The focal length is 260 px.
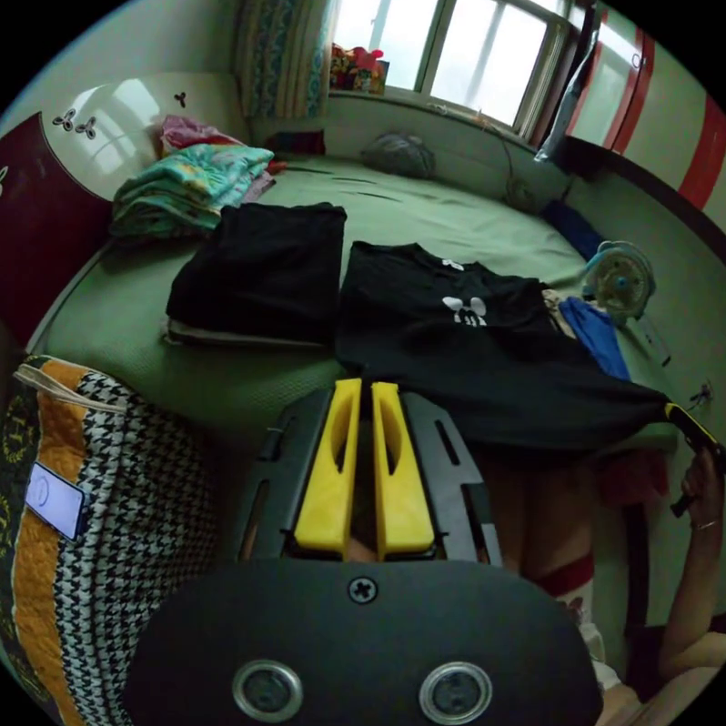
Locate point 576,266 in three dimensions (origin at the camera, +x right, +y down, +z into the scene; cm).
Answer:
(136.4, -67.8, 126.9)

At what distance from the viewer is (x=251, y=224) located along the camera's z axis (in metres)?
0.56

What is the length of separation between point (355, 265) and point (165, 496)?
0.84m

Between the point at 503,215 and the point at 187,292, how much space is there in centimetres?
197.7

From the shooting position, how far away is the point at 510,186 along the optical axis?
5.788 feet

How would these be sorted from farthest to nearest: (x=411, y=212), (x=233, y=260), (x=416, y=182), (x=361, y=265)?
1. (x=416, y=182)
2. (x=411, y=212)
3. (x=361, y=265)
4. (x=233, y=260)

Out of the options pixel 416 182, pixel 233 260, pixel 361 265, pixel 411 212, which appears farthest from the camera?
pixel 416 182

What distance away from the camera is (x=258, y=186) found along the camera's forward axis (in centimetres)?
104.8

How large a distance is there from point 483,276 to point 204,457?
1130 mm

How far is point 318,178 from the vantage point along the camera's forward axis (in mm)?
1333

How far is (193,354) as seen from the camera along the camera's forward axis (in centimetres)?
49.6

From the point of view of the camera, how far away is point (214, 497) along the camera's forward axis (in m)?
0.73

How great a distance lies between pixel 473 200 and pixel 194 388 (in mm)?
2043

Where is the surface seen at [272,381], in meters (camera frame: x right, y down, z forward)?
(-0.192, 0.036, 0.523)

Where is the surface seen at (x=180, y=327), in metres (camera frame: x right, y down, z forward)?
(-0.366, -0.083, 0.443)

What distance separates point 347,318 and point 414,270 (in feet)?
1.04

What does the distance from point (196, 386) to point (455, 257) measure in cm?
92.8

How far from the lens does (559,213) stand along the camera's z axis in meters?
1.80

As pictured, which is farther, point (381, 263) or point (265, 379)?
point (381, 263)

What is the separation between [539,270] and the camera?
1032 mm

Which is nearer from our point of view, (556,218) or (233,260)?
(233,260)

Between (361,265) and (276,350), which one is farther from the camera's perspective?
(361,265)

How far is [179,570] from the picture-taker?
477mm
